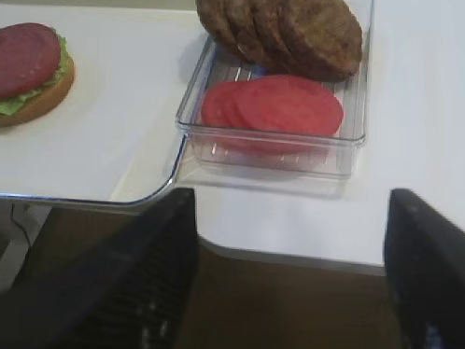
Relative to the end effector, the brown patty @ [321, 32] falls on the right.
The brown patty @ [321, 32] lies ahead of the gripper tips, along the gripper axis, by 0.28 meters.
